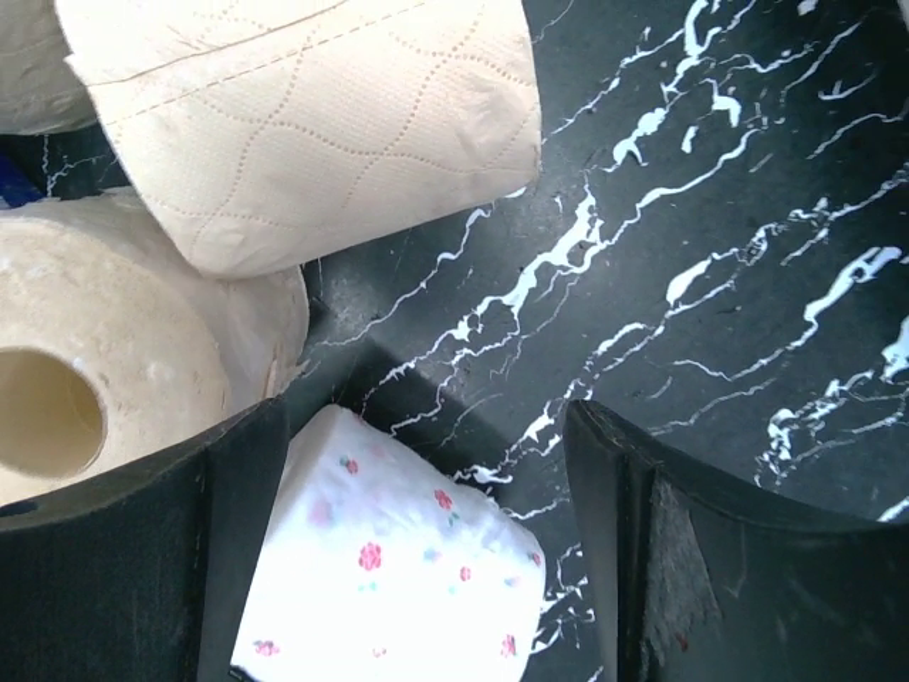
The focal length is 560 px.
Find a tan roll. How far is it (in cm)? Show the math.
Position in the image: (286, 134)
Edges: (110, 138), (539, 138)
Span in pixels = 539 - 110 = 429 px
Real span ≈ 10.8 cm
Depth = focal length * real span / span in pixels = 560 * 10.8 / 429 = 14.1 cm
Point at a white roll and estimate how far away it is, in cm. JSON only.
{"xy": [395, 574], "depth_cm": 20.3}
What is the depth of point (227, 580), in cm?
10.7
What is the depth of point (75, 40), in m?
0.126
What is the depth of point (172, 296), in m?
0.150
